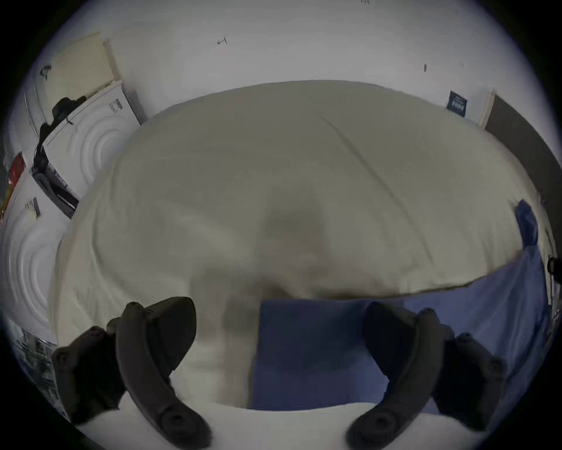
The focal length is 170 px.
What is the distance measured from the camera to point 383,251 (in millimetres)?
109

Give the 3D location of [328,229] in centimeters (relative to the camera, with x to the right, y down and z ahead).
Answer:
(3.6, 0.3, 12.5)

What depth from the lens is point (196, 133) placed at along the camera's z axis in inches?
10.54

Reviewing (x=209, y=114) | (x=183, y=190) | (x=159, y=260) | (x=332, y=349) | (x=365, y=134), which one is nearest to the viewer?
(x=332, y=349)

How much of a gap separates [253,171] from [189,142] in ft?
0.596

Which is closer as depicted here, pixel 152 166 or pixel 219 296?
pixel 219 296

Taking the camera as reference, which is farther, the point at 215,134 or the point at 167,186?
the point at 215,134

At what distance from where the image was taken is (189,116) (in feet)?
1.220

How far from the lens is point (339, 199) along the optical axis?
0.139 metres

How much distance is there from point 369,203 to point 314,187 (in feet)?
0.173

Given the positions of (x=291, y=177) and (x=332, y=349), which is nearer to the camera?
(x=332, y=349)

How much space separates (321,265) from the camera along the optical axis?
111 mm

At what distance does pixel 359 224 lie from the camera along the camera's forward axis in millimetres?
124

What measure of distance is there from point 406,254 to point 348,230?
0.052 metres

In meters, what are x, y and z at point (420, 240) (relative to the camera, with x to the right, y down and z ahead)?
(0.118, 0.012, 0.108)

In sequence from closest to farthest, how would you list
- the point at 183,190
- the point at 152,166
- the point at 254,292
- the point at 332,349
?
the point at 332,349, the point at 254,292, the point at 183,190, the point at 152,166

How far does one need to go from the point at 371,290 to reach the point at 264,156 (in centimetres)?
17.3

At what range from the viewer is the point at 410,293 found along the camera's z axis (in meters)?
0.089

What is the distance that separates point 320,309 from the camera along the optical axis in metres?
0.093

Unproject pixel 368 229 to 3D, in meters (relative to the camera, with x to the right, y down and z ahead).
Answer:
(0.069, 0.003, 0.120)

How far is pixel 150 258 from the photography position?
129 mm

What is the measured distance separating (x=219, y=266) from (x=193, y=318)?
0.153ft

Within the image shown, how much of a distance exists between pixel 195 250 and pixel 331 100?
1.338 ft
